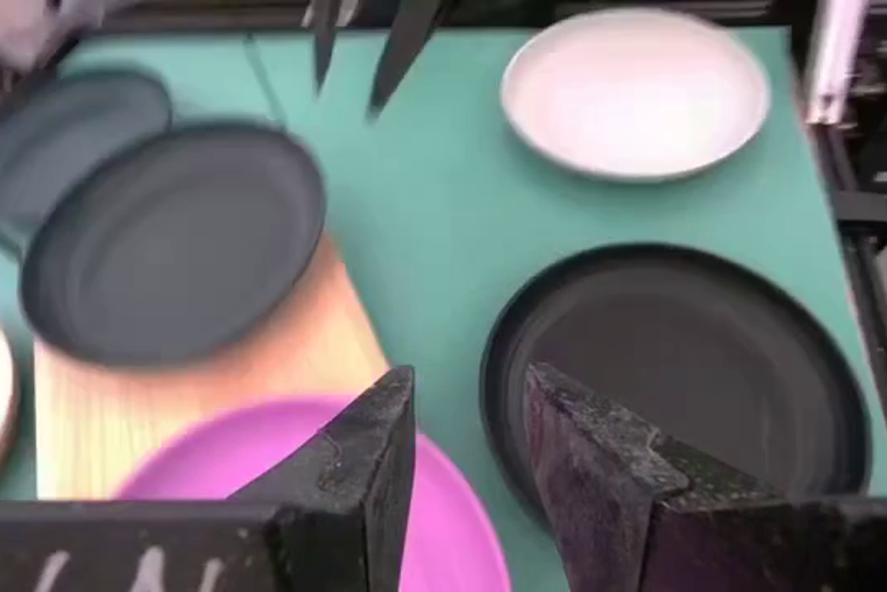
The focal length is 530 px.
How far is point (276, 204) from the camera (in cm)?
34.6
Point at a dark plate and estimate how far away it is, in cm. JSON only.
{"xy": [170, 254], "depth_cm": 34.1}
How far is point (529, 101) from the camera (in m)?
0.434
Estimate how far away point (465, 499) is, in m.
0.225
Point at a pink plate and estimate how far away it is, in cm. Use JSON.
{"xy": [224, 453], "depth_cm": 26.0}
